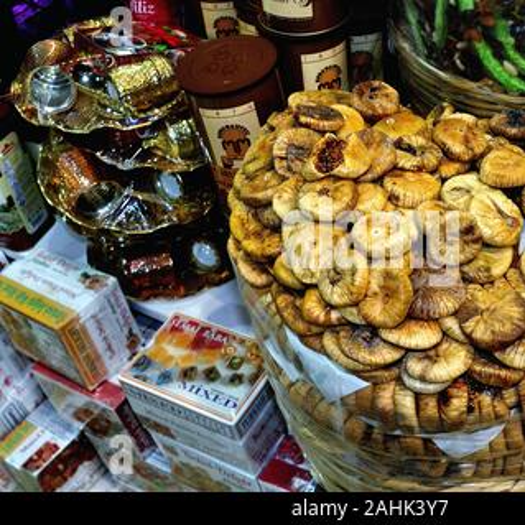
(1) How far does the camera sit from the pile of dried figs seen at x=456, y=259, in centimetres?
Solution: Approx. 95.0cm
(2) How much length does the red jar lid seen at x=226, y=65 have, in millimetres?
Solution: Approx. 102mm
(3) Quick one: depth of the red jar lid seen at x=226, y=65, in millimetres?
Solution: Approx. 1134mm
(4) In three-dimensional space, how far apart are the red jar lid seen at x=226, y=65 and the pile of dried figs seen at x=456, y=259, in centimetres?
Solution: Approx. 34.5cm
